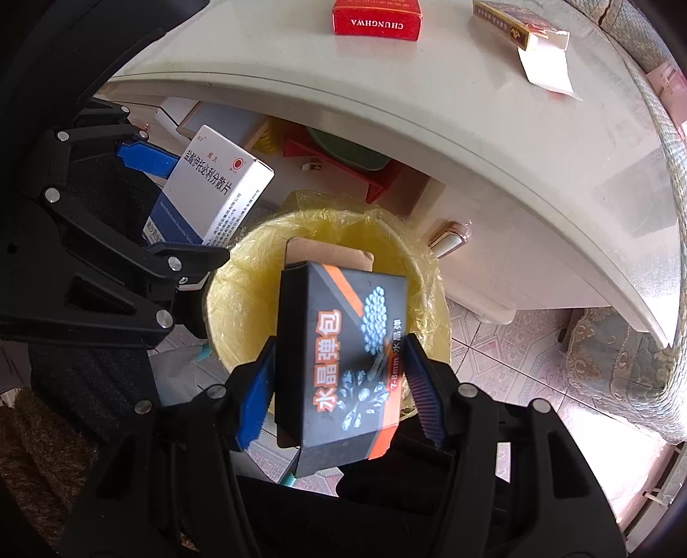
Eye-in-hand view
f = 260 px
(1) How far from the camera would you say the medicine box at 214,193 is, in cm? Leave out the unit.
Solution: 11.8
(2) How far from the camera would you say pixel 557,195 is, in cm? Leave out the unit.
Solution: 10.0
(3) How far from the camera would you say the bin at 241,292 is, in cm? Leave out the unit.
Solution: 33.1
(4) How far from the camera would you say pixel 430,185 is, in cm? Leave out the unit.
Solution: 23.5
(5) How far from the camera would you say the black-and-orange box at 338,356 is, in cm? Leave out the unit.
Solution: 9.3
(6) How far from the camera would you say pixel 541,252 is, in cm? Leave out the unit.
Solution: 20.9
